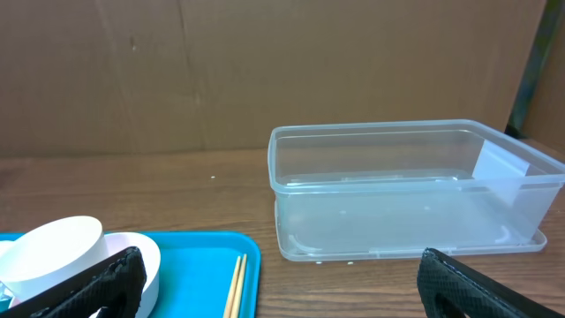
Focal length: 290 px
1. How far sideways must you move the gripper to be aligned with the white cup at pixel (57, 250), in mm?
190 mm left
2. if the hand moves 280 mm straight ahead, does it still fall short of the white cup at pixel (57, 250)
(Y/N)
N
